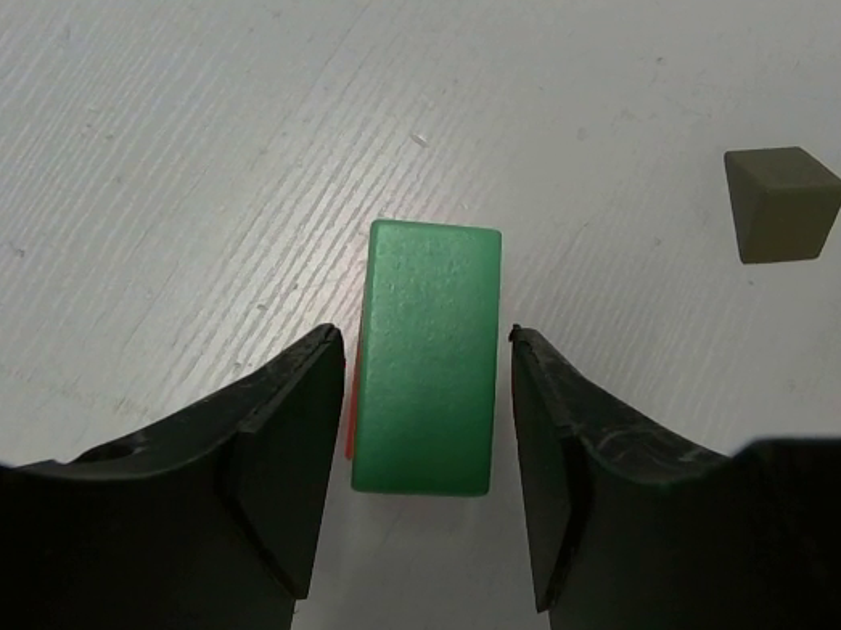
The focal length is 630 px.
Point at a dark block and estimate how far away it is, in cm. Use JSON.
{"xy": [787, 196], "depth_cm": 19.7}
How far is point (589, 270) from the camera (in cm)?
20.6
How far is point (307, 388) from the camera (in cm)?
11.5
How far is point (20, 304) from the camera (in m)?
0.186
